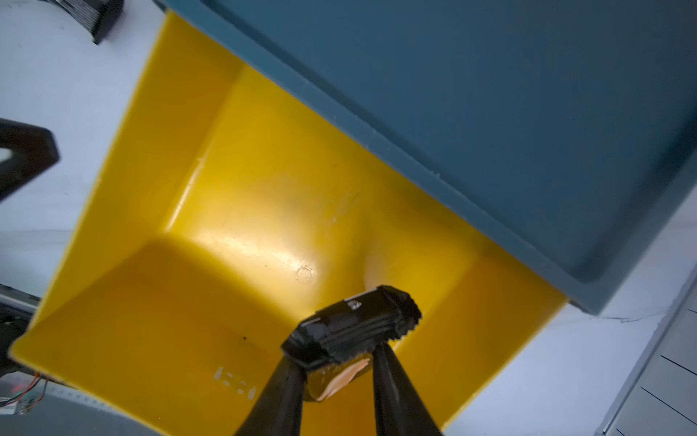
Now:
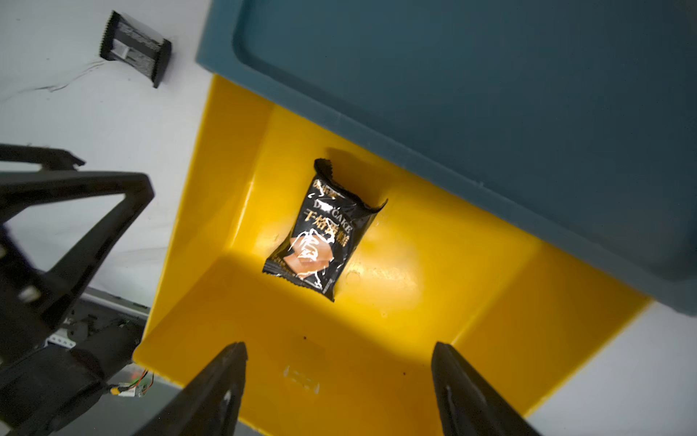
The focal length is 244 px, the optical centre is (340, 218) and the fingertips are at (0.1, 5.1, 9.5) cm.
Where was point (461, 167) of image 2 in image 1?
[423, 155]
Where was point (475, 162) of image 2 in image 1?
[437, 153]
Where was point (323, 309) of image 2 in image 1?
[269, 307]
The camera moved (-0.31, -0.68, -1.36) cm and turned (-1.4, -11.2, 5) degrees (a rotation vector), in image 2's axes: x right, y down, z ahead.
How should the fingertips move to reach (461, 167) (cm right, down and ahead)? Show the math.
Same point in image 1: (423, 155)
Lens distortion: small
Without the rotation = (423, 155) rotated by (1.4, 11.2, -5) degrees = (475, 133)
Parallax in y = 133 - 167 = -34 px
Pixels from centre = 133 - 218 = -85 px
Depth = (focal length × move down - pixels from centre × move ahead) / parallax = (244 × (-0.68) - (-85) × (-1.36)) / (-34) = (-165.92 - 115.6) / (-34) = -281.52 / (-34) = 8.3 cm
Right of the camera = (x - centre x) × depth / focal length = (461 - 340) × 8.3 / 244 = 4.1 cm
Down from the camera = (y - centre y) × depth / focal length = (167 - 218) × 8.3 / 244 = -1.7 cm
Offset = (right, down, depth) - fingertips = (4.1, -1.7, 8.3) - (0.1, 5.1, 9.5) = (4.0, -6.8, -1.2) cm
If I closed now, would that point be between the fingertips? no
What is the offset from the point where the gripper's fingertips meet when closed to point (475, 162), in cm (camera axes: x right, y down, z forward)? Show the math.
Same point in image 1: (437, 153)
Lens distortion: small
Without the rotation = (437, 153) rotated by (1.4, 11.2, -5) degrees = (491, 128)
Parallax in y = 128 - 162 = -34 px
Pixels from centre = 128 - 218 = -90 px
Depth = (focal length × move down - pixels from centre × move ahead) / parallax = (244 × (-0.68) - (-90) × (-1.36)) / (-34) = (-165.92 - 122.4) / (-34) = -288.32 / (-34) = 8.5 cm
Right of the camera = (x - centre x) × depth / focal length = (475 - 340) × 8.5 / 244 = 4.7 cm
Down from the camera = (y - centre y) × depth / focal length = (162 - 218) × 8.5 / 244 = -2.0 cm
Offset = (right, down, depth) - fingertips = (4.7, -2.0, 8.5) - (0.1, 5.1, 9.5) = (4.6, -7.1, -1.0) cm
If I closed now, would that point be between the fingertips? no
